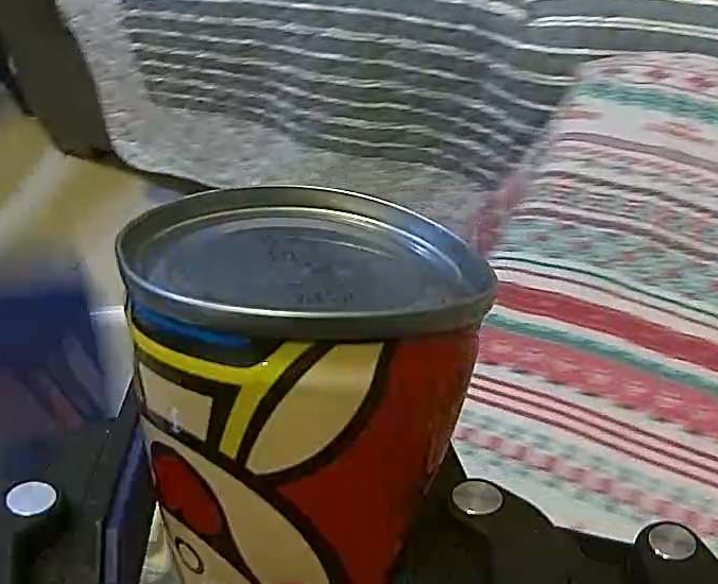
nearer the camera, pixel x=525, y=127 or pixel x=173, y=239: pixel x=173, y=239
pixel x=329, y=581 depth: 79 mm
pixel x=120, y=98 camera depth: 721 mm
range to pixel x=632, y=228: 286 mm
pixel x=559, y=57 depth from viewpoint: 413 mm
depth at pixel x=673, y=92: 339 mm
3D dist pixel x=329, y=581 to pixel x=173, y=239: 49 mm
